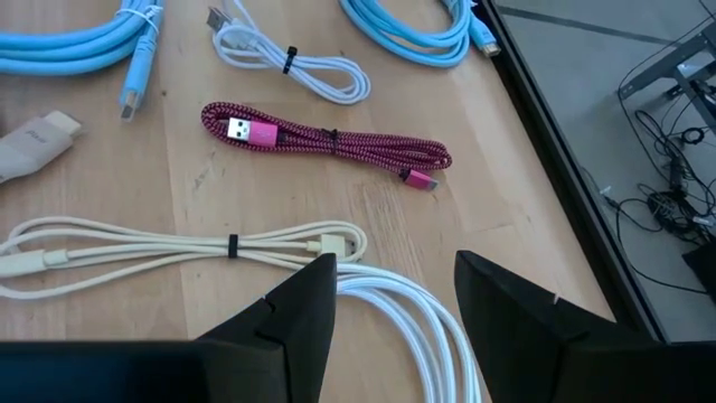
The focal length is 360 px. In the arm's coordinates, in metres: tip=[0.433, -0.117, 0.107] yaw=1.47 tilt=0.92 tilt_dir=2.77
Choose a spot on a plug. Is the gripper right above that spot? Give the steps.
Plug: pixel (40, 139)
Spot straight below the gripper: (313, 328)
Error right in the picture ≈ -0.146 m
Error up in the picture ≈ 0.076 m
Picture right, in the arm's axes = (cos(yaw), sin(yaw)) = (cos(1.47), sin(1.47)) = (0.101, 0.995)
Picture up, in the arm's axes = (-sin(yaw), cos(yaw)) = (-0.995, 0.101)
Move = error right · picture right + error up · picture up = -0.146 · (0.101, 0.995) + 0.076 · (-0.995, 0.101) = (-0.090, -0.138) m
Goal = tip + move = (0.433, -0.117) + (-0.090, -0.138) = (0.343, -0.255) m
Distance to move = √((-0.090)² + (-0.138)²) = 0.165 m
Lined up (within 0.02 m)? 0.165 ≥ 0.02, so no
